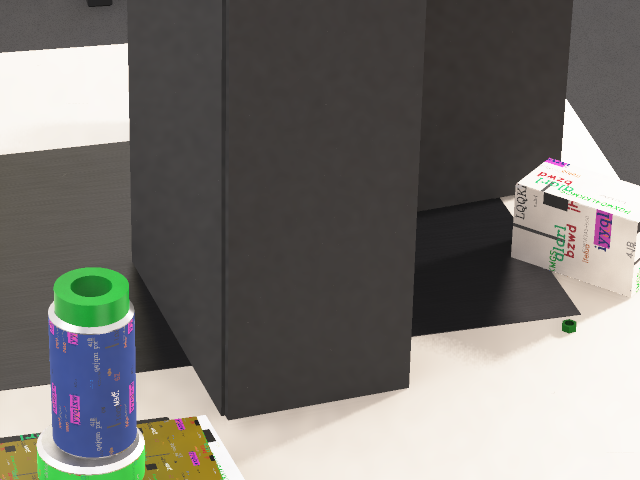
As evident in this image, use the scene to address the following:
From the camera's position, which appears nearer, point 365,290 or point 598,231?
point 365,290

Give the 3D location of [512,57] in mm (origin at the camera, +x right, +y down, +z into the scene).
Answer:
(187, -178, 2470)

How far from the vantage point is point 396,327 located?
220.6 cm

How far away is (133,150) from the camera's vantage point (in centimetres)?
235.3

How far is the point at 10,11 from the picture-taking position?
5.08 meters

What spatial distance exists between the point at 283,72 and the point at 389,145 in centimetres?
12.5

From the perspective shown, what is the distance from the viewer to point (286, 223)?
2115mm

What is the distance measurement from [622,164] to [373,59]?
254.9 cm

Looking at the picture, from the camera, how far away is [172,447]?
2.06 meters

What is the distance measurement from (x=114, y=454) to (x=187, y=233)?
0.30 m

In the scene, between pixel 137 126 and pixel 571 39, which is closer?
pixel 137 126

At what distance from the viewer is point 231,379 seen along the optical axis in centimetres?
217.2

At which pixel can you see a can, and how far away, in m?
(93,386), 1.938 m

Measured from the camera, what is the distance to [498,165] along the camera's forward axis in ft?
8.29

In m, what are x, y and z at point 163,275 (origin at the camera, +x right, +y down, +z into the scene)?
(-0.143, 0.032, 2.316)

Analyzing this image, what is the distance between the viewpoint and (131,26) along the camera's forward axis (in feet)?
7.51

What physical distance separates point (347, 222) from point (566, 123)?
0.62 m

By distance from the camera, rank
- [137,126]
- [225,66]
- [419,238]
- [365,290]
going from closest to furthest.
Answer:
1. [225,66]
2. [365,290]
3. [137,126]
4. [419,238]
